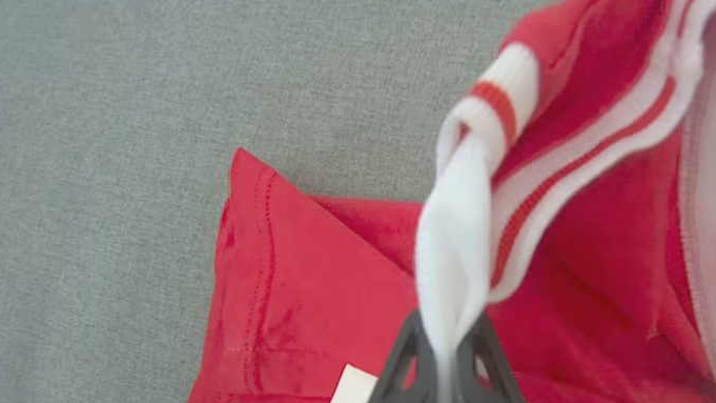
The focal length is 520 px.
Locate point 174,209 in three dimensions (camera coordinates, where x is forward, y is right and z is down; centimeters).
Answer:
(27.5, -8.8, 0.5)

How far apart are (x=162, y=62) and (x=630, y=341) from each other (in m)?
0.271

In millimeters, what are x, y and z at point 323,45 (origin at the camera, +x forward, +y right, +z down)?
(273, -15, -76)

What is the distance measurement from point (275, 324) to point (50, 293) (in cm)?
14.2

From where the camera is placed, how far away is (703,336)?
150 mm

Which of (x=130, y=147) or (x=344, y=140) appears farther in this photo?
(x=130, y=147)

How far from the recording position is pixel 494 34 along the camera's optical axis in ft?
0.799

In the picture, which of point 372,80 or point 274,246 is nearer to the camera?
point 274,246

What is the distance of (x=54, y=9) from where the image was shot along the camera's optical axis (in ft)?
1.178

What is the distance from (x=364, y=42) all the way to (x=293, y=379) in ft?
0.529

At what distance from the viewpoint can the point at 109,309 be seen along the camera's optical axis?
0.906 feet

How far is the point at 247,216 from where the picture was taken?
0.236 m

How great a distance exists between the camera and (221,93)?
0.285 meters

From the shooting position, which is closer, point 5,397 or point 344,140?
point 344,140

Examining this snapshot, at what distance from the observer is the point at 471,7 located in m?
0.253

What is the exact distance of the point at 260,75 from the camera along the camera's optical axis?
0.920 ft

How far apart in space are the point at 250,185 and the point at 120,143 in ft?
0.328

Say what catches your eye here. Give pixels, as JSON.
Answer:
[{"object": "garment", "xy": [633, 238]}]
